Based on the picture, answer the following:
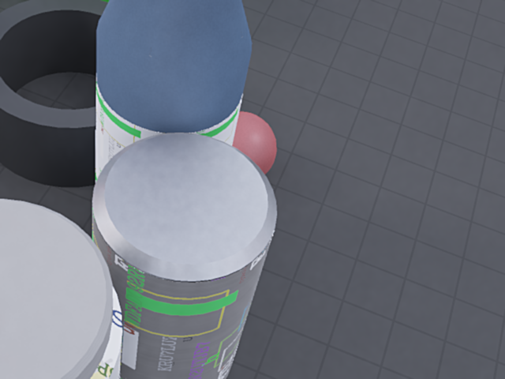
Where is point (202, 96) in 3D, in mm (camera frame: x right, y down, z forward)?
(-19, -34, 291)

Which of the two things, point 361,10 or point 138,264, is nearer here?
point 138,264

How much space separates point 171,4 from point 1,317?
0.119 metres

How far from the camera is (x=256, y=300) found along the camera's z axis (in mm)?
397

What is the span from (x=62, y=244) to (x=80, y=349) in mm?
35

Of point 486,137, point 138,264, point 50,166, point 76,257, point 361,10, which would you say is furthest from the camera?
point 361,10

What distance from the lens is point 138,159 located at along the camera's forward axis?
0.284m

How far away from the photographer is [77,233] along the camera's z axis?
0.238 meters

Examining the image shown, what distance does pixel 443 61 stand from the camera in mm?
536

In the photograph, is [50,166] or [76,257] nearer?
[76,257]

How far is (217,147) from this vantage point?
294mm

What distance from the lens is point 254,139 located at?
1.357 feet

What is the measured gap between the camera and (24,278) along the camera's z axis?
22.5cm

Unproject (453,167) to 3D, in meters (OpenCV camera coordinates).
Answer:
(0.122, -0.013, 0.476)

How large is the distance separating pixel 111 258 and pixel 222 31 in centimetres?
8.9

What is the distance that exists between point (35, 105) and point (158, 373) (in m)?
0.154

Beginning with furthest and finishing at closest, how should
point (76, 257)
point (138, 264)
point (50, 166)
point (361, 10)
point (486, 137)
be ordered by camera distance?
point (361, 10) → point (486, 137) → point (50, 166) → point (138, 264) → point (76, 257)

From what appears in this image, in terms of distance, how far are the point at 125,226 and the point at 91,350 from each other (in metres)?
0.059

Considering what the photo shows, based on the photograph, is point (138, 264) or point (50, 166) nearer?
point (138, 264)

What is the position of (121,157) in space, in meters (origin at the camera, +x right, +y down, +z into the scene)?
(-0.047, -0.012, 0.283)

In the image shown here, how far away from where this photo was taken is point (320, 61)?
51.6 centimetres

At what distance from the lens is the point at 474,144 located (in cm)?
49.1

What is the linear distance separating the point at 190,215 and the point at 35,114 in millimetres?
150
